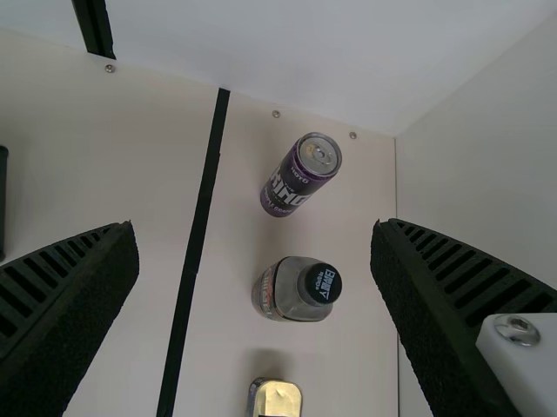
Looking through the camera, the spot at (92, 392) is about 37 cm away.
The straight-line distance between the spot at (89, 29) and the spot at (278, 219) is 37 cm.
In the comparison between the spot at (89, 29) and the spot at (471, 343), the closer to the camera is the spot at (471, 343).
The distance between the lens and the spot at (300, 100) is 55 cm.
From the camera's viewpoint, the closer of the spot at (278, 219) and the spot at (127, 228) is the spot at (127, 228).
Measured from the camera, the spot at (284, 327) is 46 cm away.
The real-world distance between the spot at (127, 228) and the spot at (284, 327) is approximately 39 cm.
